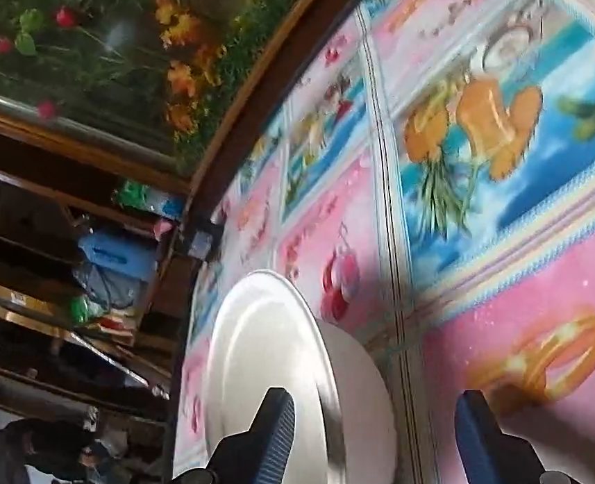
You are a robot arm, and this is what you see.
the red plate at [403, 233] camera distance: not found
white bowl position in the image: [367, 421]
